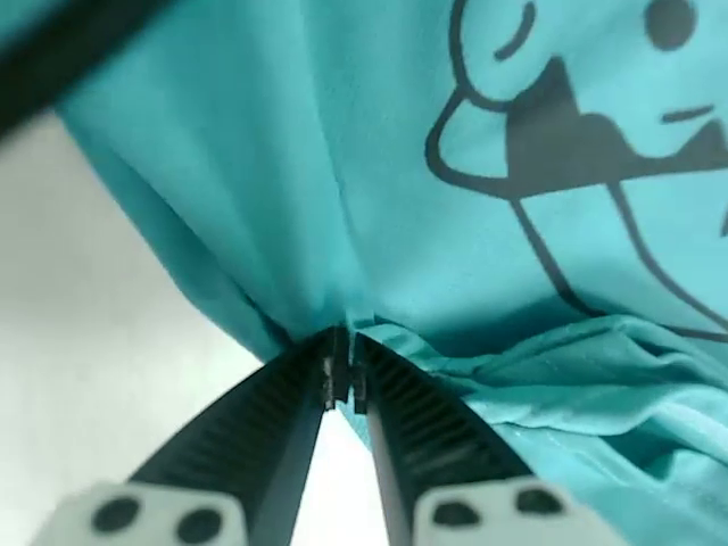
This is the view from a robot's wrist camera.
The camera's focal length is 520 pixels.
Input: Let me know the depth of the spot at x=445, y=171. A rough figure will do.
Output: 12 centimetres.
Input: From where this photo was taken, how far away is the spot at x=589, y=275? A rough figure will do.
Output: 13 centimetres.
Input: Please tell me the depth of the spot at x=131, y=188 as seen from the camera. A rough figure will do.
Output: 12 centimetres.
Input: Depth estimate for the spot at x=332, y=114, please. A rough figure will do.
Output: 11 centimetres.
Input: Can you measure the spot at x=131, y=188 to the spot at x=39, y=59? A rough figure will do.
Output: 3 centimetres.
Input: distance camera the spot at x=185, y=204
A rough figure will do.
Output: 12 centimetres.
